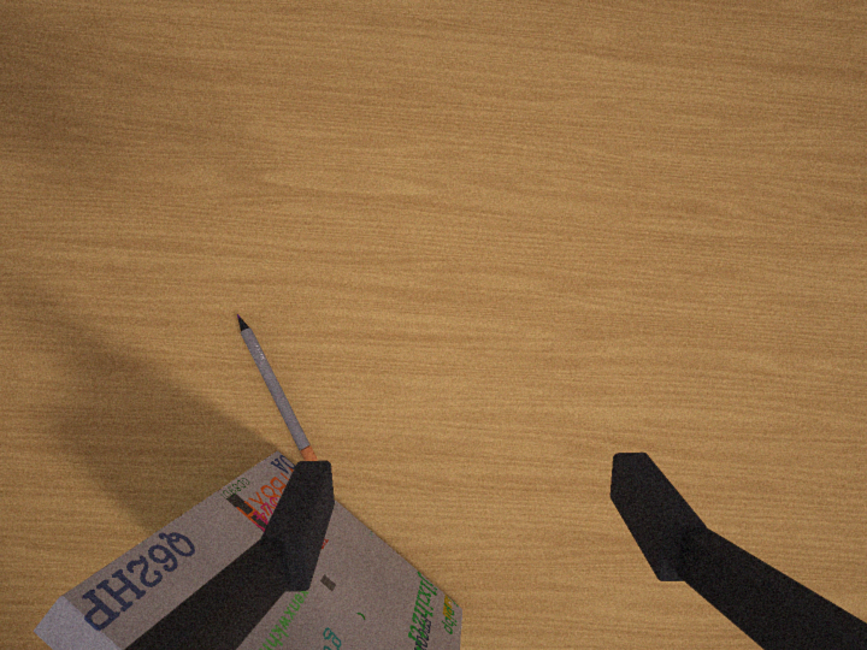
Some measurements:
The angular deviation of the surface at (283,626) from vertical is 15 deg.
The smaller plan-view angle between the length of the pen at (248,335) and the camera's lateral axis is 61 deg.
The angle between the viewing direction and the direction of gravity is 11 deg.
